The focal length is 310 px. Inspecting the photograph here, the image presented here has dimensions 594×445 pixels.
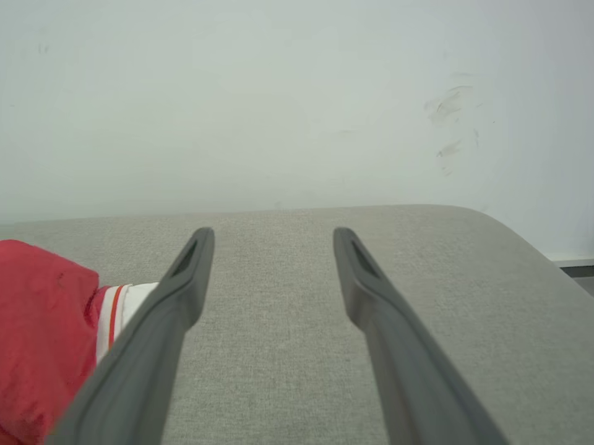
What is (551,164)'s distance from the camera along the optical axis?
2.174 feet

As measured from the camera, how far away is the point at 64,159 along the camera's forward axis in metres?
0.576

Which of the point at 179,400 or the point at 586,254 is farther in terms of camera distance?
the point at 586,254

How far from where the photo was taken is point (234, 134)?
1.901 feet

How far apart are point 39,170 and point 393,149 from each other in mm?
746

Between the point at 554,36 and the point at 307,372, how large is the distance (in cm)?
69.6

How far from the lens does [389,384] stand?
6.7 cm

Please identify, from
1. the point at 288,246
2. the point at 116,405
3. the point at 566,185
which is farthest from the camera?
the point at 566,185

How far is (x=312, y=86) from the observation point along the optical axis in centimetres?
54.8

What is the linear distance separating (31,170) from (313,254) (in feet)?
2.128

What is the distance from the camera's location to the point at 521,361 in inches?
9.88

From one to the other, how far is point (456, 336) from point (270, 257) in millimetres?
196

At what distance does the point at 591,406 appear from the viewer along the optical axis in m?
0.220

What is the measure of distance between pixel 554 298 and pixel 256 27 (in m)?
0.551

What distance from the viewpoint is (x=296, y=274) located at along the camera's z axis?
325mm

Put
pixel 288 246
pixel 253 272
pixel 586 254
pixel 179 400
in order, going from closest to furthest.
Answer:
1. pixel 179 400
2. pixel 253 272
3. pixel 288 246
4. pixel 586 254

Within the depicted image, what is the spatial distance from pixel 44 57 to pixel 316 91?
49.5 centimetres

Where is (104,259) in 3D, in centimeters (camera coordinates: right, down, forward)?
(-23.4, 4.5, 34.5)

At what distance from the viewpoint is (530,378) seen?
0.784 ft

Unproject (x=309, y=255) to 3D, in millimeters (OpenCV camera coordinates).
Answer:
(13, 38, 355)

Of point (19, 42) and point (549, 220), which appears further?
point (549, 220)

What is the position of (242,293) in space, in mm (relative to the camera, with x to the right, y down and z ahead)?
(-55, 71, 298)

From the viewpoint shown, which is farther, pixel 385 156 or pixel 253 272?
pixel 385 156
